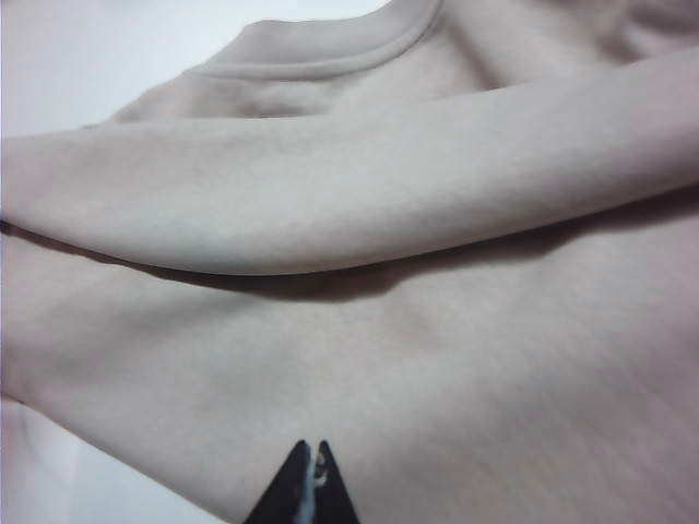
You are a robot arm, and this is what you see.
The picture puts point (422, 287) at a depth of 19 cm.
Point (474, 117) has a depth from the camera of 19 cm.
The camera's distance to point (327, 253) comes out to 20 cm.
